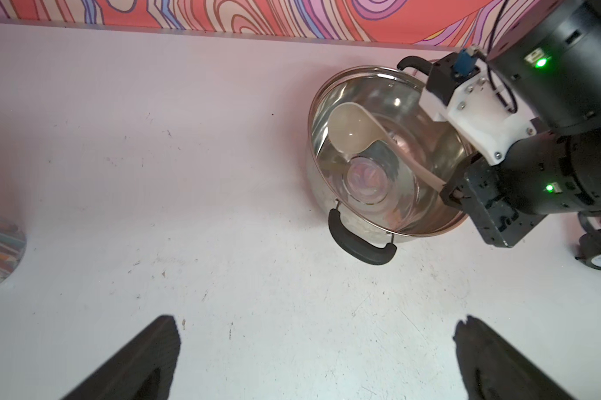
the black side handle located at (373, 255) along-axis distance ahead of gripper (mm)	181
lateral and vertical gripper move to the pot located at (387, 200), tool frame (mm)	right by 118 / down by 179
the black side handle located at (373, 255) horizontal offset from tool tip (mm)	right by 60
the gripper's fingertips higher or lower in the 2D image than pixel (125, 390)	higher
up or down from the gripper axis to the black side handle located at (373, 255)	down
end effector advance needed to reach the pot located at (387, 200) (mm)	356
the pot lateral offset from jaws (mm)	right by 118
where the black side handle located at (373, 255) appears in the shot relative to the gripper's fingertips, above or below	above
